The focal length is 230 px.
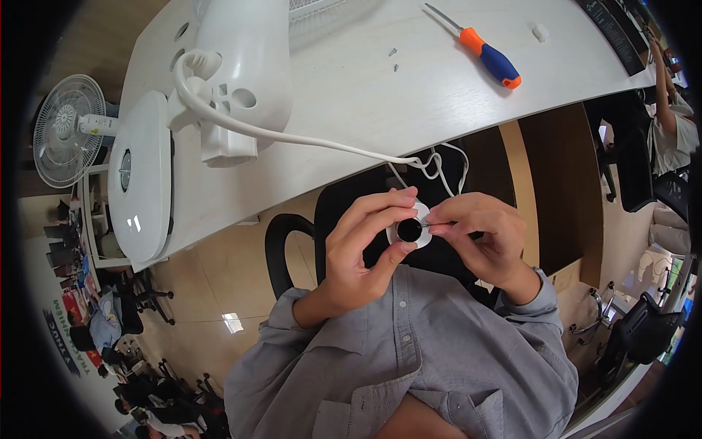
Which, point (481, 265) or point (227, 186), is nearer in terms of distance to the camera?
point (481, 265)

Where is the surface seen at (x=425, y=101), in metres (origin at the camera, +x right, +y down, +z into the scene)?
(0.080, -0.130, 0.256)

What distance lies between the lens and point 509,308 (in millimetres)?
295

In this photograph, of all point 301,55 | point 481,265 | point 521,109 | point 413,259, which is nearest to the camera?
point 481,265

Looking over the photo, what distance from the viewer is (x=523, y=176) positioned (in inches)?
17.57

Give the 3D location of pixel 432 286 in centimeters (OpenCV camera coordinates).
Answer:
(12.3, 14.4, 35.9)

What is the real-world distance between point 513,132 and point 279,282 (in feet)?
2.234

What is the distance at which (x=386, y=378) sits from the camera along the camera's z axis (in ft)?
0.648

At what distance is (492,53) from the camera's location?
0.693ft

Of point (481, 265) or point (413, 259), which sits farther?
point (413, 259)

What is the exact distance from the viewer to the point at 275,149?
28.2 centimetres

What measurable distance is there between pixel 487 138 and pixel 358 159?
791 mm

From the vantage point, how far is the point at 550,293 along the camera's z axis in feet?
0.842

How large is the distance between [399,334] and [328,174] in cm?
24.3

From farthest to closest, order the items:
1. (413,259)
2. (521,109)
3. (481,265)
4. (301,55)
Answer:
(413,259) > (301,55) > (521,109) > (481,265)

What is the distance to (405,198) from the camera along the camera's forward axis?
0.205 m

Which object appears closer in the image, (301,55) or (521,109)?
(521,109)

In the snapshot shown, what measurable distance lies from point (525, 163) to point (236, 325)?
5.709ft

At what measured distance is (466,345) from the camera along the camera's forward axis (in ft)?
0.770

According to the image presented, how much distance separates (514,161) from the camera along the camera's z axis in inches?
17.28

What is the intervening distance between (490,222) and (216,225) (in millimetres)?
363

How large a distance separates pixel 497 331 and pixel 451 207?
0.600 feet

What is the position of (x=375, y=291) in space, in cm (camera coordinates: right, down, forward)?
(1.4, 8.6, 20.9)
